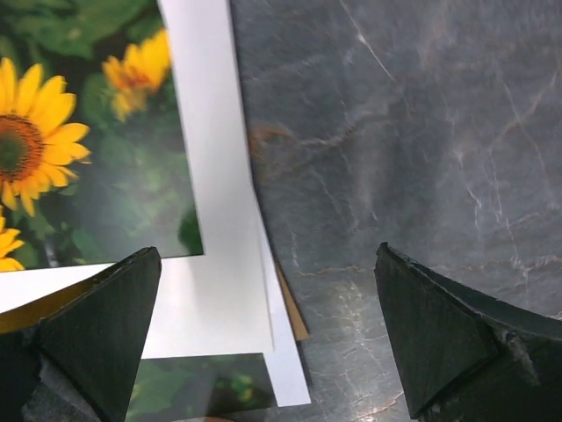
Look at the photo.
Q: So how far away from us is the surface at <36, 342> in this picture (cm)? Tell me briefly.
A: The surface at <36, 342> lies at roughly 7.0 cm from the camera.
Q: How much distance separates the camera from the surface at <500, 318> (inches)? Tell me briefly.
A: The z-distance from the camera to the surface at <500, 318> is 3.1 in.
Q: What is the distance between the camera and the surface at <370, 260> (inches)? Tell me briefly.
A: From the viewpoint of this photo, the surface at <370, 260> is 6.5 in away.
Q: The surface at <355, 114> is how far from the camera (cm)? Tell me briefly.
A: Seen from the camera, the surface at <355, 114> lies at a depth of 15.2 cm.
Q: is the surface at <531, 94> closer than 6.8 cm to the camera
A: No
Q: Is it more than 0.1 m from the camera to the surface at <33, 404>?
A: No
